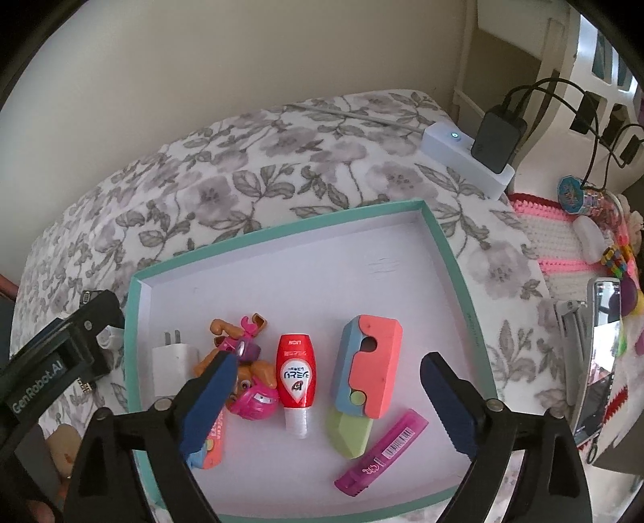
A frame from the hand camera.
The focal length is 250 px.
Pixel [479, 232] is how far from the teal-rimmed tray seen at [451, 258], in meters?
Straight-line distance, the teal-rimmed tray seen at [451, 258] to pixel [479, 232]: 0.074 meters.

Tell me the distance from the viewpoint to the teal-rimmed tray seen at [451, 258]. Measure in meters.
The teal-rimmed tray seen at [451, 258] sits 0.173 meters from the camera.

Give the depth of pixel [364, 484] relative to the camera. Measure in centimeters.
Pixel [364, 484] has a depth from the camera of 13.1 centimeters.

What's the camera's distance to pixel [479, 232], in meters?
Pixel [479, 232] sits 0.209 meters from the camera.

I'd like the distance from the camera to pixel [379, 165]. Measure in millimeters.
The camera is separated from pixel [379, 165] by 250 millimeters.

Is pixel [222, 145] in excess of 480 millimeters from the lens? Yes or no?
no

